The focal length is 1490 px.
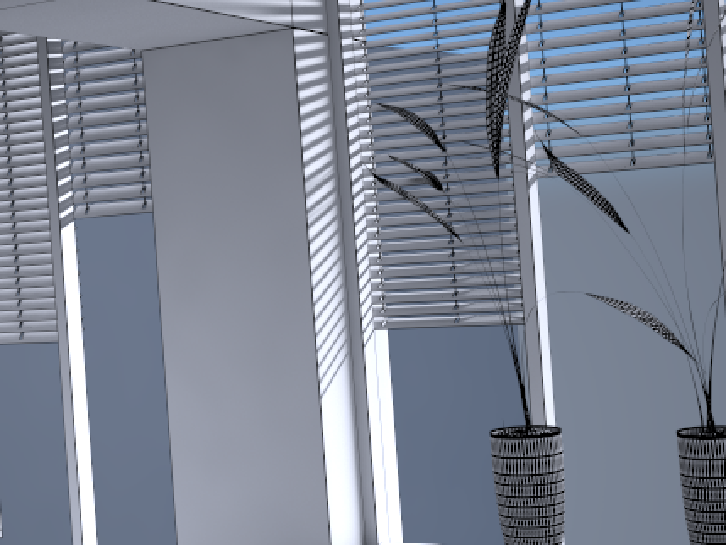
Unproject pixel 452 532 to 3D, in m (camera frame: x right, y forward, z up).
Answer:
(0.96, 16.50, -2.82)

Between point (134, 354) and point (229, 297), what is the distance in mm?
7532

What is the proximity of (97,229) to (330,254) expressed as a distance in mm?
7353

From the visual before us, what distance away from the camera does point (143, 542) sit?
12.5 metres

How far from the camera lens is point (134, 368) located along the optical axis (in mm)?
12468

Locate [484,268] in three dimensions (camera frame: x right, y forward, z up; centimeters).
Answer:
(41, 513, 2)

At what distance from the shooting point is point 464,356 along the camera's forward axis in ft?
55.3

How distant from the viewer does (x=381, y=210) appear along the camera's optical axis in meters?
5.27

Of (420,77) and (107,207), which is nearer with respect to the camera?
(420,77)

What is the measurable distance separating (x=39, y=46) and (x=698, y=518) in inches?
120

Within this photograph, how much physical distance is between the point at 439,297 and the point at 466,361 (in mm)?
11750

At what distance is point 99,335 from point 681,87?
805 centimetres

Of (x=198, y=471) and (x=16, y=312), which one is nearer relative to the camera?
(x=198, y=471)

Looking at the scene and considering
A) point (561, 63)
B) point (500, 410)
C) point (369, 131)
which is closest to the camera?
point (561, 63)

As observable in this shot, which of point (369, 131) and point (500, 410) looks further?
point (500, 410)

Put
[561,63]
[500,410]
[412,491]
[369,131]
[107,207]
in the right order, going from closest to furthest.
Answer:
[561,63]
[369,131]
[107,207]
[412,491]
[500,410]

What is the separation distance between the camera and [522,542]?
4595mm

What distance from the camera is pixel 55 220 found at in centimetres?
576

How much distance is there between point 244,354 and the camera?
5.10m

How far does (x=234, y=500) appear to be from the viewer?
515cm

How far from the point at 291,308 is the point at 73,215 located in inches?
50.1

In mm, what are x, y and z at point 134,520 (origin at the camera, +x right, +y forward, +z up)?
(-1908, 12396, -2068)

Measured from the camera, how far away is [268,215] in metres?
5.03
